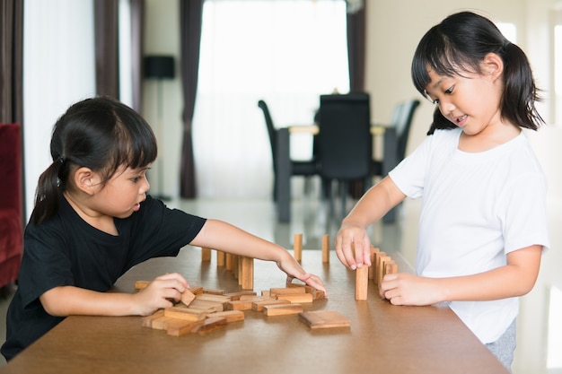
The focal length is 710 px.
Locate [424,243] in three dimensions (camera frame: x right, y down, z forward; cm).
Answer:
(30, 12, 147)

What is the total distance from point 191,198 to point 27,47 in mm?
4532

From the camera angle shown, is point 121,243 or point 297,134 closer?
point 121,243

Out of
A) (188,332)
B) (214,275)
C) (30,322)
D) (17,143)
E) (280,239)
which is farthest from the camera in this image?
(280,239)

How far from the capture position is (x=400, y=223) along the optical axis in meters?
6.35

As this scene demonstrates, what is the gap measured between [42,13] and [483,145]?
4.26 metres

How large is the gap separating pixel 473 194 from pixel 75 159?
29.4 inches

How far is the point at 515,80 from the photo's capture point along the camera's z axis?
4.56ft

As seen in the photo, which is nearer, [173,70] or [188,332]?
[188,332]

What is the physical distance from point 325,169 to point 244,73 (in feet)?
11.2

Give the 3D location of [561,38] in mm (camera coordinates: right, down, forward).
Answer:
(3275, -1740, 8297)

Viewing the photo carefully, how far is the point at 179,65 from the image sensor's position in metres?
9.05

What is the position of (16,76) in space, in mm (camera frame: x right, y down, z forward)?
(-1529, -639, 4109)

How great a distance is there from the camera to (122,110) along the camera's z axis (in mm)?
1300

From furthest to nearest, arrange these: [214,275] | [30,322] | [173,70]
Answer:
1. [173,70]
2. [214,275]
3. [30,322]

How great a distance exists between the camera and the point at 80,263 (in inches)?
50.3

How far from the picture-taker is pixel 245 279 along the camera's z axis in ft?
4.24

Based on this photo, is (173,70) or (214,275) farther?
(173,70)

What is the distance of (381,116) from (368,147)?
3.37 meters

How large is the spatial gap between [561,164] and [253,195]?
3721 mm

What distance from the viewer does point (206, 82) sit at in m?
9.03

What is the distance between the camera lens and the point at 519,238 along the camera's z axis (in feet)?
3.97

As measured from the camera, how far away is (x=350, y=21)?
8898 mm
